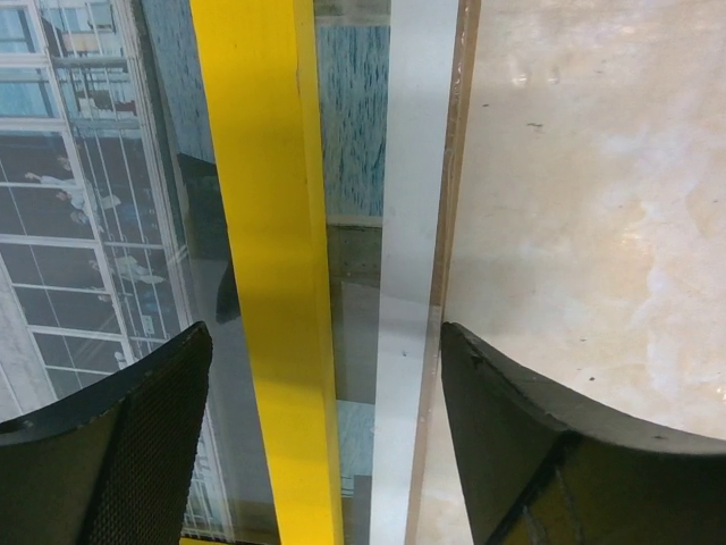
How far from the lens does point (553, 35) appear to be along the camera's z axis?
113 mm

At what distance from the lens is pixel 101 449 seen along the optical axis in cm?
7.4

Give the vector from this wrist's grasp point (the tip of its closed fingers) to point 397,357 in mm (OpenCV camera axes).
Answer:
(22, 8, 12)

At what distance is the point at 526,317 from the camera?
5.94 inches

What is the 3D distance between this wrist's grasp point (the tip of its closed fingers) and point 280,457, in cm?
5.5

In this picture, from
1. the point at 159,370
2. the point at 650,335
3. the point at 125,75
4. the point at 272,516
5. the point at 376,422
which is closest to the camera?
the point at 159,370

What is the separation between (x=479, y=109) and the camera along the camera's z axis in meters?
0.122

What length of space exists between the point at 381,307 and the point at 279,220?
0.045m

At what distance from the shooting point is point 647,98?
0.387 ft

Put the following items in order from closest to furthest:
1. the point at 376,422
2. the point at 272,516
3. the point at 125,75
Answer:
the point at 125,75 < the point at 376,422 < the point at 272,516

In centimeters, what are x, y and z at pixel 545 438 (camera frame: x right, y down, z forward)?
(2.9, 2.6, 8.0)

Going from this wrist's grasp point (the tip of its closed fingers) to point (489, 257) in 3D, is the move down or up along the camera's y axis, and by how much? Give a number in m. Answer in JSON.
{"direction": "up", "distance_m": 0.024}

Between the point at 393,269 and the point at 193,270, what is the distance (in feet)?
0.210

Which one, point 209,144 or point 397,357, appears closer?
point 209,144

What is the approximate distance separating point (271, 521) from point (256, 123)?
182 mm

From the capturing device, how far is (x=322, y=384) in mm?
151

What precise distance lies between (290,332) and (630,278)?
0.316ft

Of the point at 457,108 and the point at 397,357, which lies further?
the point at 397,357

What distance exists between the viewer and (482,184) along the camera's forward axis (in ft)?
0.432

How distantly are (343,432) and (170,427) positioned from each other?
0.086m

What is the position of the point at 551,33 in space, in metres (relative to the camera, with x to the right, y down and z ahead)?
(0.042, -0.054, 0.113)

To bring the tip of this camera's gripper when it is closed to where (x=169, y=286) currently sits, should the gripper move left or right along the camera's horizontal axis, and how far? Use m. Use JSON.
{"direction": "left", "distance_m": 0.053}

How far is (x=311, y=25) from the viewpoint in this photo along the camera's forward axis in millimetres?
112

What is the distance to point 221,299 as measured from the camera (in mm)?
158

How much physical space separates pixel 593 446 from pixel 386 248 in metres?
0.082

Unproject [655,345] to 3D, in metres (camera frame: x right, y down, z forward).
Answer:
(0.087, 0.022, 0.152)
